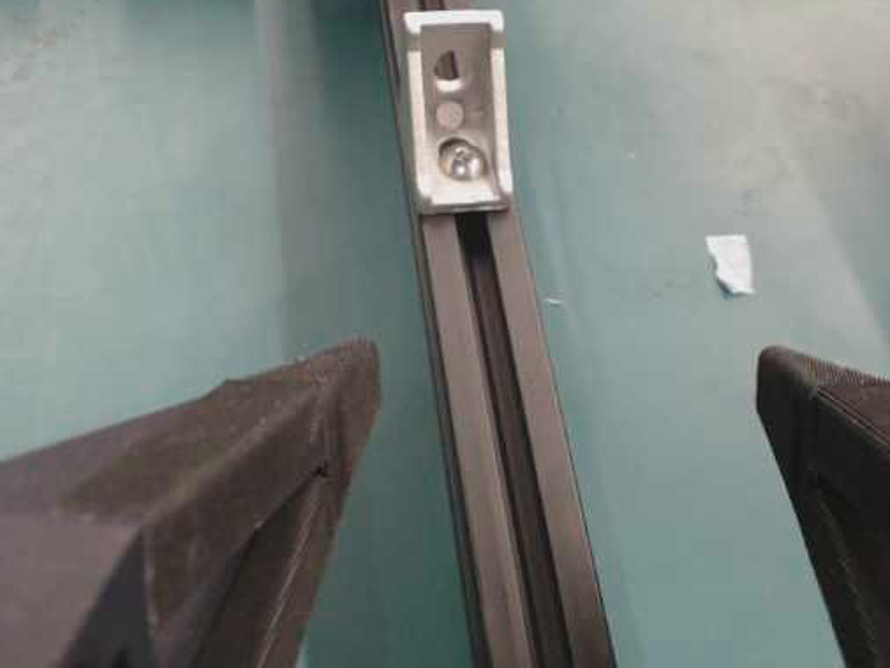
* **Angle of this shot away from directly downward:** 35 degrees
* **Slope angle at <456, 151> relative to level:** 10 degrees
